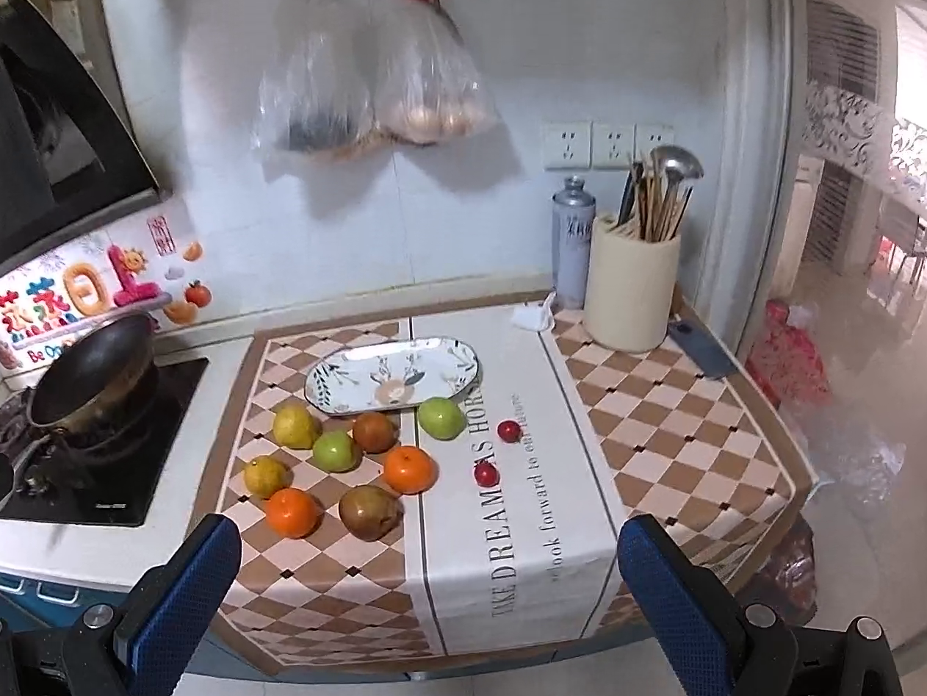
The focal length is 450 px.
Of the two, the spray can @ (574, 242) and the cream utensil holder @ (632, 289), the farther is the spray can.
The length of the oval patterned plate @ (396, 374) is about 27.9 centimeters.
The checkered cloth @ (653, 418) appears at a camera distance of 59.3 centimeters.
